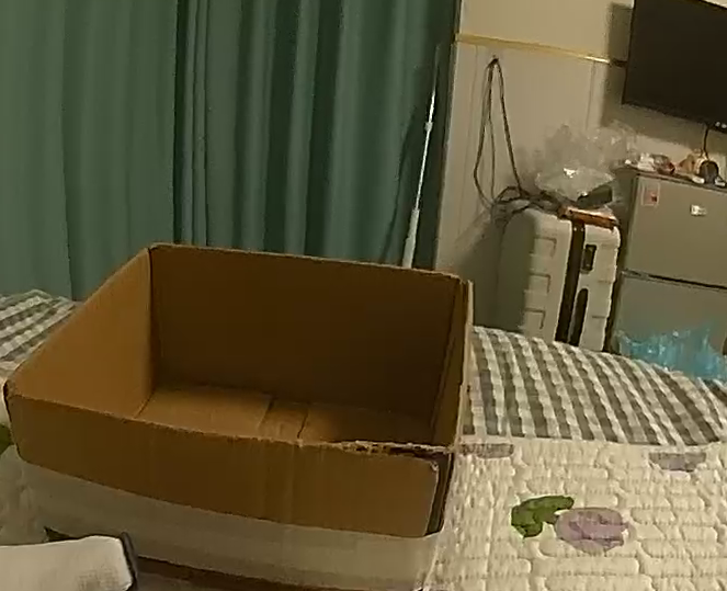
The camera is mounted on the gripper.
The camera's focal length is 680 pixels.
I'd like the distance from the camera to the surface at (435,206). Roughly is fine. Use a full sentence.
The depth of the surface at (435,206) is 88 in.
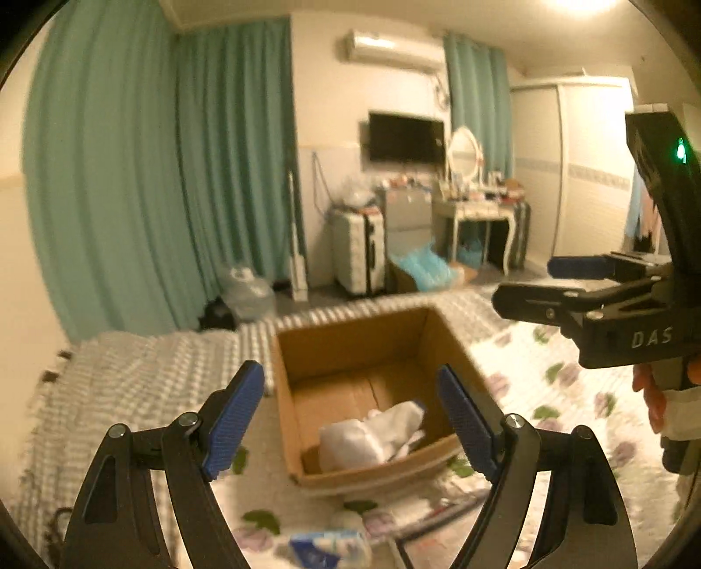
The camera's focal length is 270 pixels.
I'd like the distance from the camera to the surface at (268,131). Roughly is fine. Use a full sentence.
The depth of the surface at (268,131) is 68 in.
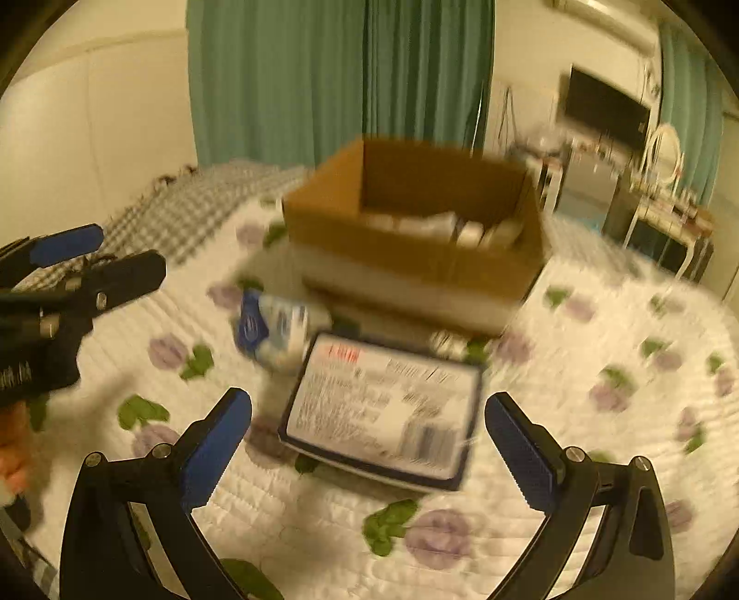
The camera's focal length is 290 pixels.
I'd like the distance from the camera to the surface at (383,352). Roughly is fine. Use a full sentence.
The depth of the surface at (383,352) is 7 in.
